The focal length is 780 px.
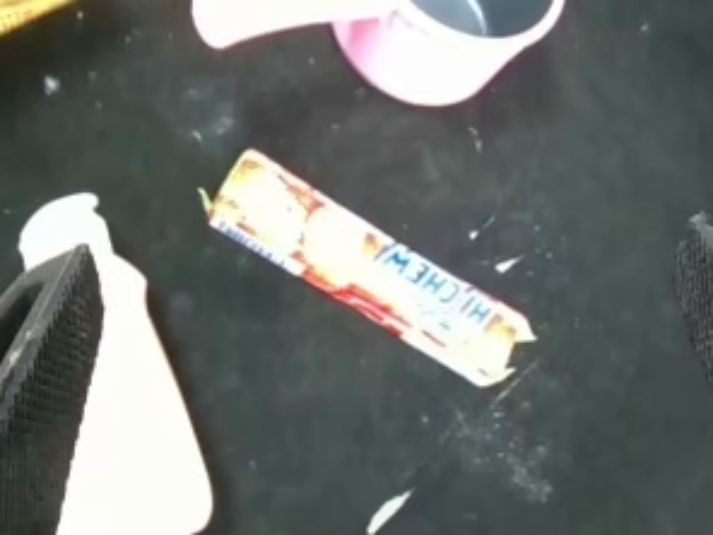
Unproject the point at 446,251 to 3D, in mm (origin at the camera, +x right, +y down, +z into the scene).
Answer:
(37, -6, 323)

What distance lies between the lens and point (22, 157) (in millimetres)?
274

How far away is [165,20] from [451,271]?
0.15 meters

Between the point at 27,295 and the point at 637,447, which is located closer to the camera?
the point at 27,295

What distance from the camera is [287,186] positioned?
0.29 meters

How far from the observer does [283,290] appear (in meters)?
0.29

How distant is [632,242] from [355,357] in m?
0.15

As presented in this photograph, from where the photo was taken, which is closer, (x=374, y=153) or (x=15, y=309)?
(x=15, y=309)

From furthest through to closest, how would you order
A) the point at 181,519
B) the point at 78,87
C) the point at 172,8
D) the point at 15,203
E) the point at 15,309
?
1. the point at 172,8
2. the point at 78,87
3. the point at 15,203
4. the point at 181,519
5. the point at 15,309

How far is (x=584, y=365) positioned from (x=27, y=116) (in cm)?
24.0

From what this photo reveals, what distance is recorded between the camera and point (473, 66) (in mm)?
313

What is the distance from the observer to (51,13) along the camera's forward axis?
296 mm

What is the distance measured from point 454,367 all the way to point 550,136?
0.13m

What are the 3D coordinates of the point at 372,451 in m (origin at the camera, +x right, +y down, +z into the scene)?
(0.005, 0.067, 0.283)

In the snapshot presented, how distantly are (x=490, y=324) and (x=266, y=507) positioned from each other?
0.11 metres

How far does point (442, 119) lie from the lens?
1.130ft

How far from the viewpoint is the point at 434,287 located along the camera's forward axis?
0.957 ft

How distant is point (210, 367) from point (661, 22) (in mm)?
300

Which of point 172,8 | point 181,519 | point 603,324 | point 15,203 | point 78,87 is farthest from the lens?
point 603,324

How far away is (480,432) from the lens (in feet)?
0.99

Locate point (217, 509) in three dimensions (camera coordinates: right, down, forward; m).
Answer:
(-0.047, 0.081, 0.257)

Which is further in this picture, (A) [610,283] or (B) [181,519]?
(A) [610,283]

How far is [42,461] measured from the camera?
95 mm
